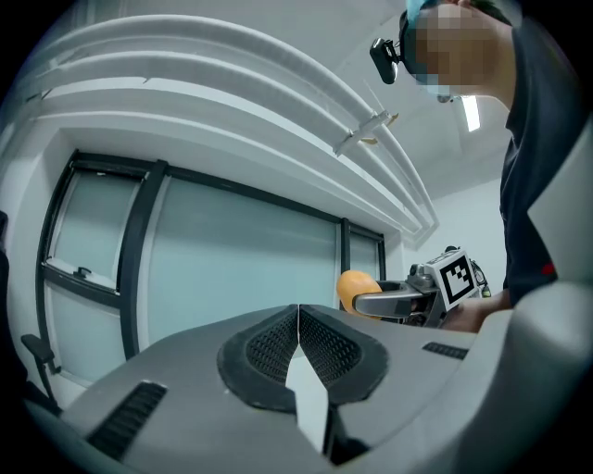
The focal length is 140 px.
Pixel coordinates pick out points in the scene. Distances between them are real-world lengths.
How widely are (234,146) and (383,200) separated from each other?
5.184ft

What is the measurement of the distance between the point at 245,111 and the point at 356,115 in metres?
0.640

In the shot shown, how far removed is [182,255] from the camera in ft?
2.458

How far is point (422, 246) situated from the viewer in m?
2.103

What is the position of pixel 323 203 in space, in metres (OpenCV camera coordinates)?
(0.233, -0.291, 1.223)

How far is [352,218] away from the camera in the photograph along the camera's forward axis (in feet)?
4.908

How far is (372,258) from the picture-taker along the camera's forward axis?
6.003 feet

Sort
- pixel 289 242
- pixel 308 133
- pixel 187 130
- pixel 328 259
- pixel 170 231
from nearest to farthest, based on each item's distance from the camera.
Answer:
1. pixel 187 130
2. pixel 170 231
3. pixel 308 133
4. pixel 289 242
5. pixel 328 259

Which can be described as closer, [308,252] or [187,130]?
[187,130]

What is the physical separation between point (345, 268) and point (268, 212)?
939mm

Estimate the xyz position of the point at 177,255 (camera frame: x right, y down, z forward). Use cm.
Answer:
(-77.4, 13.2, 73.2)

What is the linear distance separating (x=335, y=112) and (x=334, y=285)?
1.893 meters

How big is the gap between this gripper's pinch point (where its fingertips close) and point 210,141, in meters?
0.932

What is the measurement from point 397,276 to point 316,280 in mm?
1287

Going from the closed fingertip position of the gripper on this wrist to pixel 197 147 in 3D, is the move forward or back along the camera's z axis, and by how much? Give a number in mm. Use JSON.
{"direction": "forward", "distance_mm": 502}

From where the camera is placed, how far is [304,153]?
3.093 feet

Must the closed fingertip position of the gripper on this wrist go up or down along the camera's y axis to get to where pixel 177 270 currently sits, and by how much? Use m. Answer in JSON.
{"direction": "down", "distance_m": 0.172}

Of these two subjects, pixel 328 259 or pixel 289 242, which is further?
pixel 328 259

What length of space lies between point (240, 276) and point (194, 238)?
0.412 metres

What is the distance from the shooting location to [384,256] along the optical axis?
1894 millimetres

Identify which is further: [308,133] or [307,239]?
[307,239]

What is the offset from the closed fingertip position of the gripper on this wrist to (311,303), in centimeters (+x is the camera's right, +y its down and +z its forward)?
(11.8, 56.1, 107.9)

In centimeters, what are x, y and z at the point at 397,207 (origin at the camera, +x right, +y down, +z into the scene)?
(132.1, -36.7, 160.0)

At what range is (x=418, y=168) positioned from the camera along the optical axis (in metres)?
2.102

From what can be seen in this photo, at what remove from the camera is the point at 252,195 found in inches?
41.24

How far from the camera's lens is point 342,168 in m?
1.090

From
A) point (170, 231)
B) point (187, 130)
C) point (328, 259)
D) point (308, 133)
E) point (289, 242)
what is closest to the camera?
point (187, 130)
